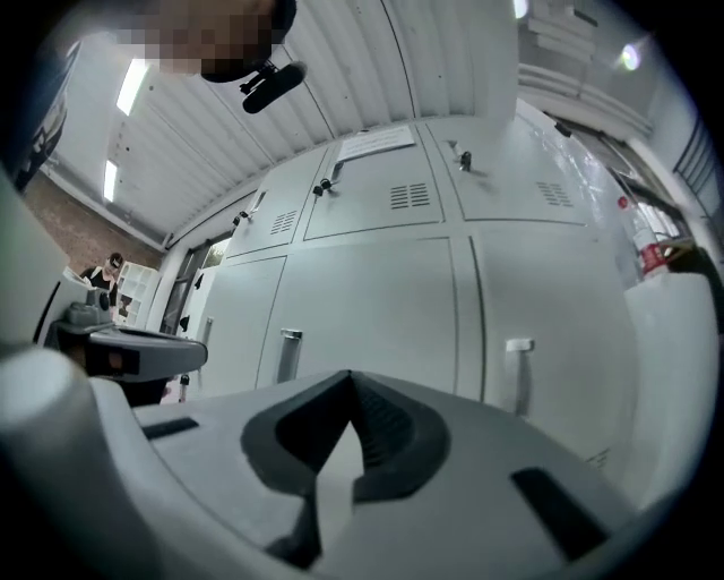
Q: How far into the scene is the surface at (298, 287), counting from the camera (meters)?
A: about 0.285 m
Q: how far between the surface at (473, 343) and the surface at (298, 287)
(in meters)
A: about 0.268 m
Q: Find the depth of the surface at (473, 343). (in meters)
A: about 0.166 m
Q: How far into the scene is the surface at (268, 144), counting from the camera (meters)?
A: about 1.275 m
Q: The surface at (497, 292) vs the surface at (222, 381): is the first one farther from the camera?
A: no
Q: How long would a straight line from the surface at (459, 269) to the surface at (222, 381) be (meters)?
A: about 0.464 m
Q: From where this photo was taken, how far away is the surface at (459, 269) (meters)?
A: about 0.202 m
